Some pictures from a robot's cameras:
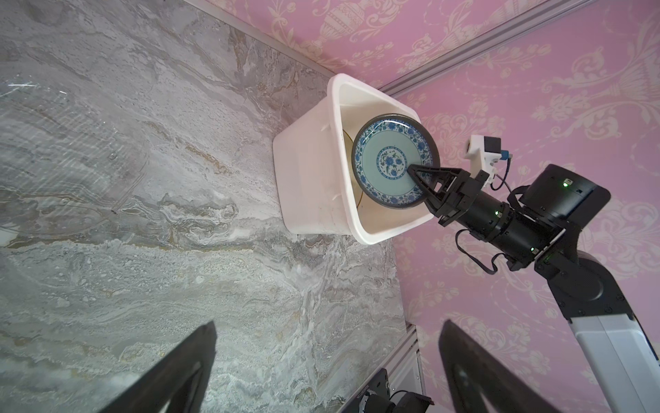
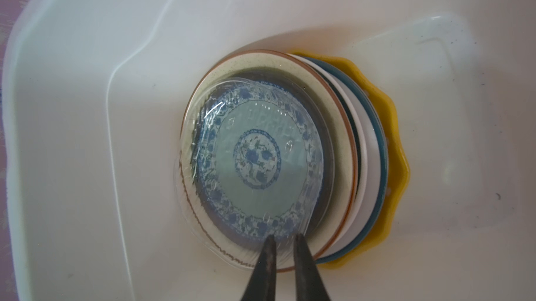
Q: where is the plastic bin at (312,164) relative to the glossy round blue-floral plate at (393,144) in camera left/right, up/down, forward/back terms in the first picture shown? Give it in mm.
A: left 135, down 39, back 42
